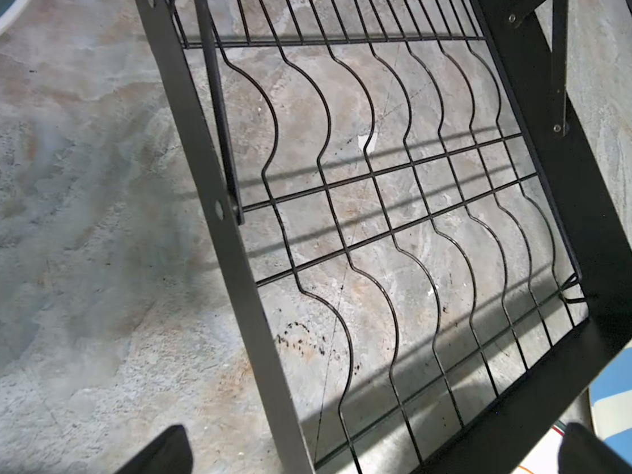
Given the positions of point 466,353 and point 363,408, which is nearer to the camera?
point 363,408

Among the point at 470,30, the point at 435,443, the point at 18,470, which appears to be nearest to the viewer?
the point at 18,470

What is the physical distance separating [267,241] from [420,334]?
0.12 meters

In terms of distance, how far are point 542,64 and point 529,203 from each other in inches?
4.29

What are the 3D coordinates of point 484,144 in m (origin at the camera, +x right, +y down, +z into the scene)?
(0.144, -0.073, 0.302)

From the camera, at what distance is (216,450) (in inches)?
7.92

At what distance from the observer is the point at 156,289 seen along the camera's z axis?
0.676 feet

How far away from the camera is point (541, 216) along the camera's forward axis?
316mm

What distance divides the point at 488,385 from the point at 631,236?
0.920 feet

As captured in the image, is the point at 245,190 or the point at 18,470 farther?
the point at 245,190

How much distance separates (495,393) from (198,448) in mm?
191

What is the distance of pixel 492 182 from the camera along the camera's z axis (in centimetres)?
29.6

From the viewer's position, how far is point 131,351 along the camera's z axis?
19.7 centimetres

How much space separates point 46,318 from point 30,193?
0.178 ft

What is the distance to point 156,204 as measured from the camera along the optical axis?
0.21 meters

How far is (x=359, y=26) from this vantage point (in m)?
0.28

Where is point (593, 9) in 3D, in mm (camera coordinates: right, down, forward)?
(385, -296, 462)

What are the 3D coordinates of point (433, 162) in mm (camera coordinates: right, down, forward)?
(91, -53, 278)

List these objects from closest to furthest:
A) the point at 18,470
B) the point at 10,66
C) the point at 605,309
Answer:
the point at 18,470 → the point at 10,66 → the point at 605,309

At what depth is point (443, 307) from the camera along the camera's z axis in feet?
0.85

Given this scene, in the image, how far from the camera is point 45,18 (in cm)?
21.4

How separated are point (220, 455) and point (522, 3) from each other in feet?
1.16

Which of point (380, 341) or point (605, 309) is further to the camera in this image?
point (605, 309)
